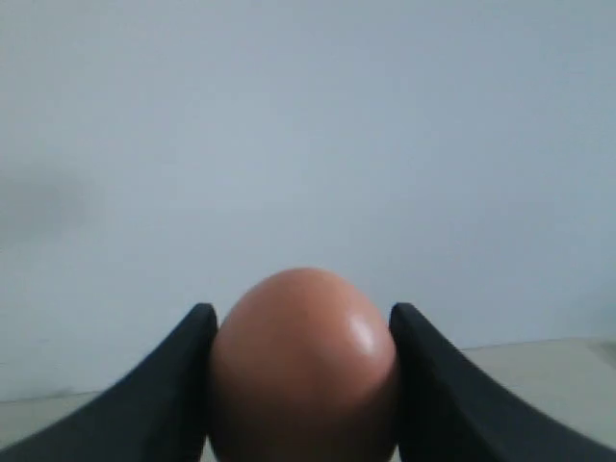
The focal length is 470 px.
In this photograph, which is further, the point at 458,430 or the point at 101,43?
the point at 101,43

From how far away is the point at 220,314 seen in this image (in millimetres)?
488

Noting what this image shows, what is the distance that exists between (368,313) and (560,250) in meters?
0.508

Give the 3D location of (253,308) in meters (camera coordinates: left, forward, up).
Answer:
(0.011, 0.096, -0.020)

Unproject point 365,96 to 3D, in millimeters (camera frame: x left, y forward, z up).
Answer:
(-53, 431, 104)

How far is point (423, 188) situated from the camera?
0.475 metres

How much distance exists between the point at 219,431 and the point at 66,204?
0.387 m

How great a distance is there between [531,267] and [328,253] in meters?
0.233

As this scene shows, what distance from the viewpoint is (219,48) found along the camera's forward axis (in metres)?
0.396

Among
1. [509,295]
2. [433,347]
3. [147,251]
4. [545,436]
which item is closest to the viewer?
[545,436]

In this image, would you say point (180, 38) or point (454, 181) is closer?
point (180, 38)

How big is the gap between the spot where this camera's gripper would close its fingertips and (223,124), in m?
0.328

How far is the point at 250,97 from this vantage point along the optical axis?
1.363 feet

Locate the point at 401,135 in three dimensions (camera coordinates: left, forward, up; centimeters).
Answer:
(-9.0, 45.1, 7.3)

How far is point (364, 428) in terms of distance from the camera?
0.291 feet

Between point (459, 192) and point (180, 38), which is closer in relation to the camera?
point (180, 38)

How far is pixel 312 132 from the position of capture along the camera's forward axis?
436 mm

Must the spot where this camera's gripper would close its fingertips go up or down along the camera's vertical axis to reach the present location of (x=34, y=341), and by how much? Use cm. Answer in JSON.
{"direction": "down", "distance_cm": 9.3}

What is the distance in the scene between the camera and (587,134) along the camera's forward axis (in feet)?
1.566

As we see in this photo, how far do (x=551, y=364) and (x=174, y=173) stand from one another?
45.5cm

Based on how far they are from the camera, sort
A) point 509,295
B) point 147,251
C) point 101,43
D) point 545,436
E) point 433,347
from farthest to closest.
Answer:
point 509,295, point 147,251, point 101,43, point 433,347, point 545,436

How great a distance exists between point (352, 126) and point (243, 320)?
36.3 centimetres

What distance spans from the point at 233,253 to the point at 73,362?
0.633 ft

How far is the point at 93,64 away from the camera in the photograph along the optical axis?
0.387 m

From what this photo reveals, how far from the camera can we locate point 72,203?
0.425m

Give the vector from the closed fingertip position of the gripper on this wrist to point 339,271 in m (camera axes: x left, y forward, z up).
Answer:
(-0.035, 0.375, -0.031)

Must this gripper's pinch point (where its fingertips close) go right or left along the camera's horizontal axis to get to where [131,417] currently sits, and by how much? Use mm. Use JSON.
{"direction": "left", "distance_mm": 26}
